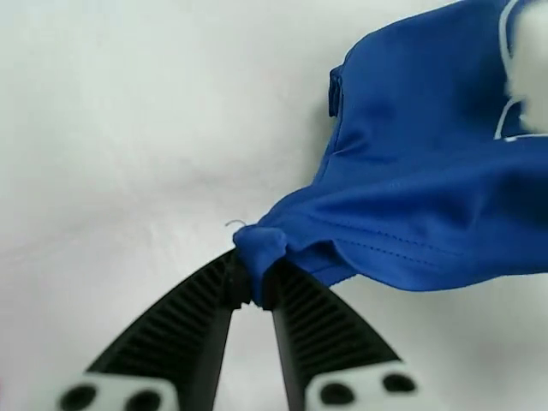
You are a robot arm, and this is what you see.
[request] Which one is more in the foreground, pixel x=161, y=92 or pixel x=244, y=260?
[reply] pixel x=244, y=260
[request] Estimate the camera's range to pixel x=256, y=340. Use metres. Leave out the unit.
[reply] 0.27
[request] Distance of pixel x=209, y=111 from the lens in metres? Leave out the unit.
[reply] 0.28
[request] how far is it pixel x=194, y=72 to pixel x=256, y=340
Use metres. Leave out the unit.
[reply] 0.20
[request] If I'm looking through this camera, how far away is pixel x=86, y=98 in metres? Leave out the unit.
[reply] 0.29
